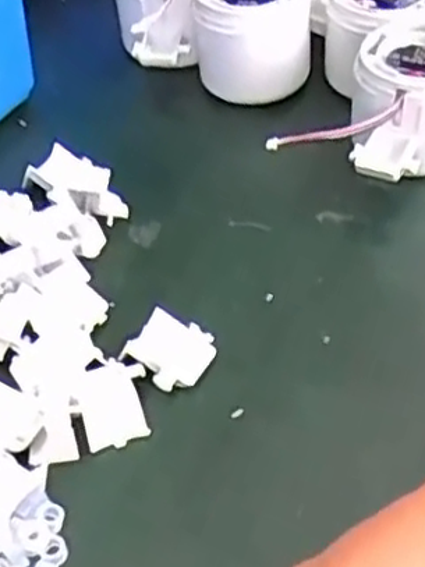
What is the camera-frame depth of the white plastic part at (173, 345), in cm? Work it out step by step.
Edges: (142, 328), (203, 375)
True size across the line of sight ≈ 2.9 cm
Size in pixels = √((203 − 142)² + (375 − 328)²) = 77 px
Focal length ≈ 870 px
Distance from the camera = focal length × true size / size in pixels = 870 × 2.9 / 77 = 32.8 cm
